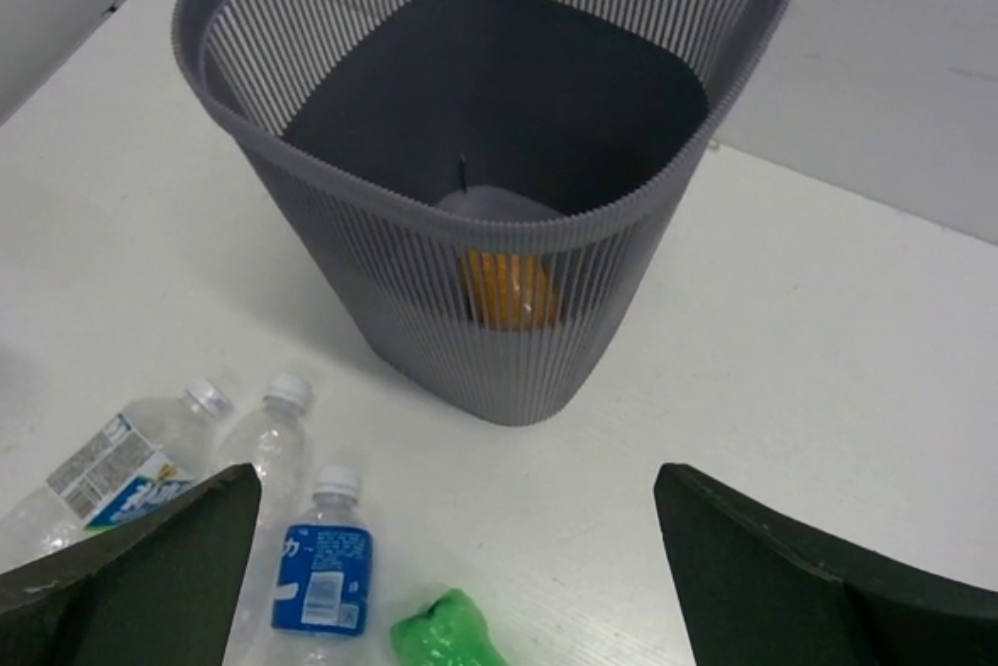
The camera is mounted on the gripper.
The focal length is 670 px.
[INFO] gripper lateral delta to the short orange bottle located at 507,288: 0.022 meters to the right.
